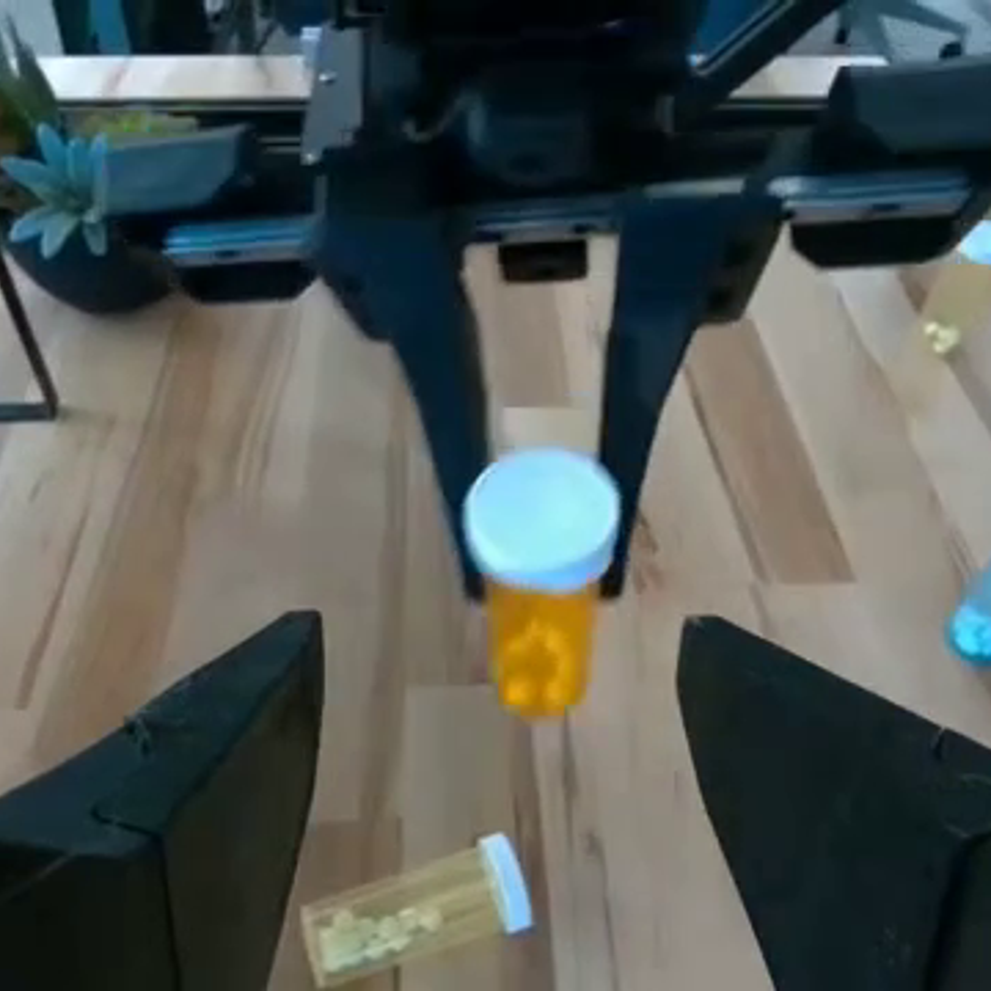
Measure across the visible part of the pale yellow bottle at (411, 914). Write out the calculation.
Real size: about 6.7 cm
Edges: (306, 949), (523, 877)
Size in the image = sqrt((523 - 306)^2 + (949 - 877)^2) = 229 px
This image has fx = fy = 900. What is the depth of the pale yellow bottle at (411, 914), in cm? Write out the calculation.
Distance = focal length * real size / size in the image = 900 * 6.7 / 229 = 26.3 cm
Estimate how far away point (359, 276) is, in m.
0.188
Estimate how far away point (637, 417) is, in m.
0.190
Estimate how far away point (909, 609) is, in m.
0.344
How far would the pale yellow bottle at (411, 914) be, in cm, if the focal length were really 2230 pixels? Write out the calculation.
Distance = focal length * real size / size in the image = 2230 * 6.7 / 229 = 65.2 cm
